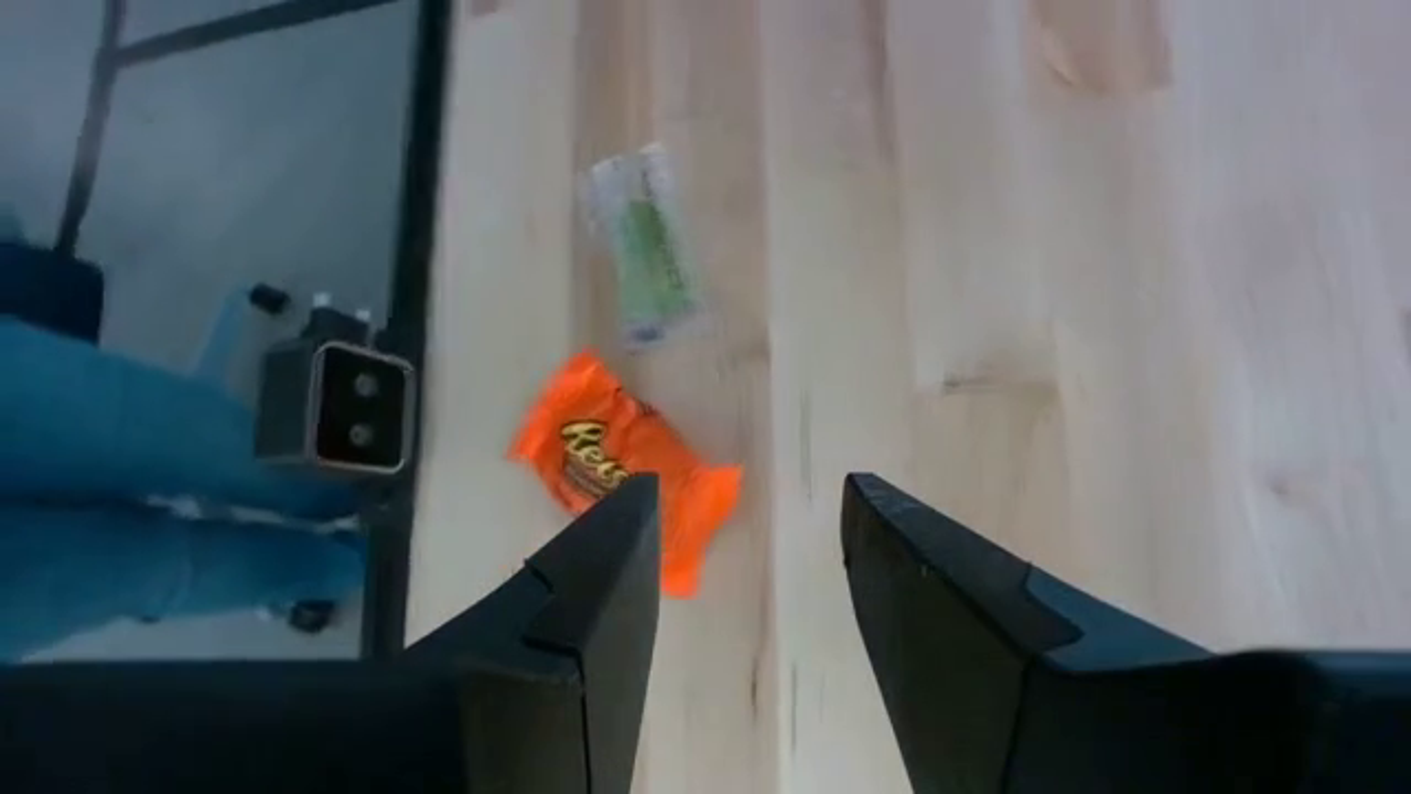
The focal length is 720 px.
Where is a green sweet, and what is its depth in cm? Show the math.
Location: (638, 248)
Endpoints: (610, 254), (680, 237)
Size in the image = √((680 - 610)² + (254 - 237)²) = 72 px
True size ≈ 2.7 cm
Distance from the camera = focal length · true size / size in the image = 720 · 2.7 / 72 = 27.0 cm
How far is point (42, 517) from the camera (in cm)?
61.8
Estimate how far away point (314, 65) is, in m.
1.585
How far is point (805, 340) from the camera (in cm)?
24.4
